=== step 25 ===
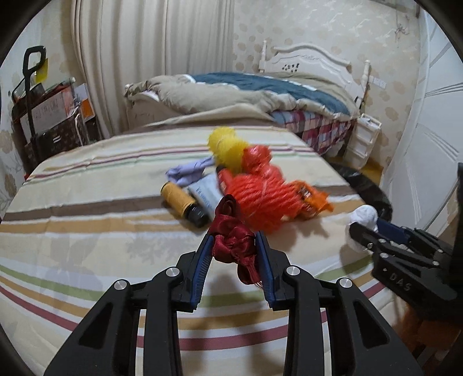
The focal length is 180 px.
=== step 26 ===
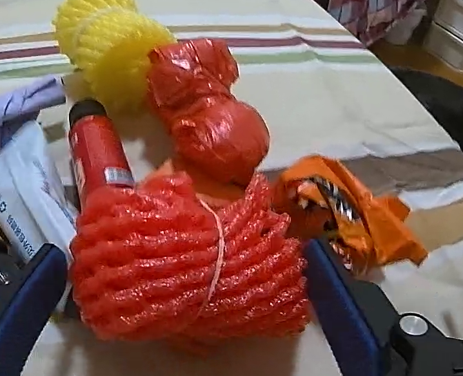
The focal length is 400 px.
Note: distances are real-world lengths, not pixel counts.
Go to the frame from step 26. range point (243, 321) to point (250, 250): 19 millimetres.
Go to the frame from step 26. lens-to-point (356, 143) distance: 218 millimetres.
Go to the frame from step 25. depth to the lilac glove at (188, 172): 249 millimetres.
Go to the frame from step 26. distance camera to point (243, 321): 102 millimetres.
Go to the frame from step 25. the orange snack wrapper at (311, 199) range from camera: 196 millimetres.
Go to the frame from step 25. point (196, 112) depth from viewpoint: 547 millimetres.
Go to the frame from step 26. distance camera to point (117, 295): 91 millimetres.
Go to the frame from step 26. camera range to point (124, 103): 191 millimetres.
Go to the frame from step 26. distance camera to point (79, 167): 154 millimetres.
